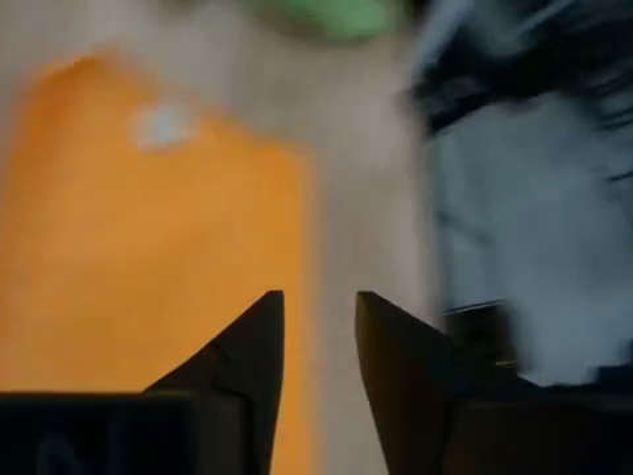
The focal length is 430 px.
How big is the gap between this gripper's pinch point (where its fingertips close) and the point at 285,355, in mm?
117

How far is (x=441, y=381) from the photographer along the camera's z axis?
0.064 metres

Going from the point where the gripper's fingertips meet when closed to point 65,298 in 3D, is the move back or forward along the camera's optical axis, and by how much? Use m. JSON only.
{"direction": "forward", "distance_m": 0.046}

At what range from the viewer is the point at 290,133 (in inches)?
11.29

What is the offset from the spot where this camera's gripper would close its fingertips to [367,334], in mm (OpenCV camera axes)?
(8, 1, -15)

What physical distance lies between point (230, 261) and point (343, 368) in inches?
3.56

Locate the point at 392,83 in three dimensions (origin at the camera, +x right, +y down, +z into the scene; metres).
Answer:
(0.072, -0.148, 0.416)

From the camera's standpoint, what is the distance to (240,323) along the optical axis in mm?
83

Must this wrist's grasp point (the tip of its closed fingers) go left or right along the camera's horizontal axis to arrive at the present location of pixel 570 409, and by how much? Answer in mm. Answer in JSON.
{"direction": "right", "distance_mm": 20}

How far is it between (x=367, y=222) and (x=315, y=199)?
0.164 feet

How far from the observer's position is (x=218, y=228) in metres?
0.217

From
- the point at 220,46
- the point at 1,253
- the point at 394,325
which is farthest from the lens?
the point at 220,46

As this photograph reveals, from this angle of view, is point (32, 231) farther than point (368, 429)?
No

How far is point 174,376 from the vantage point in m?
0.062

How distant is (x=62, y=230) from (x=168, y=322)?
57mm

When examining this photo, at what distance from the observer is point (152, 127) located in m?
0.211

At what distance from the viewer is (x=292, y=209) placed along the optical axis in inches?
10.24

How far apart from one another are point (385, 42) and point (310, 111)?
0.183 metres

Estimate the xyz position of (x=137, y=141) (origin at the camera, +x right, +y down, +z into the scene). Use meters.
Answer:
(-0.087, -0.047, 0.203)

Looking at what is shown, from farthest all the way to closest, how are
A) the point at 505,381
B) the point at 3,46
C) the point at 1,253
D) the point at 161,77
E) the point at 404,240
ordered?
the point at 404,240 → the point at 161,77 → the point at 3,46 → the point at 1,253 → the point at 505,381

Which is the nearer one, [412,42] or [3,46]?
[3,46]

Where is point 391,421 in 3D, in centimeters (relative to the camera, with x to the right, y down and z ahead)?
(1.4, 3.5, 8.2)

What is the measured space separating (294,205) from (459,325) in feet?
0.495

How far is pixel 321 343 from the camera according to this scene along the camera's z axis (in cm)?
23.8

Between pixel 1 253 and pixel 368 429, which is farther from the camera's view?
pixel 368 429

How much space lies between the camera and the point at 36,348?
0.471 ft

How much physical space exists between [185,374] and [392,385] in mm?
40
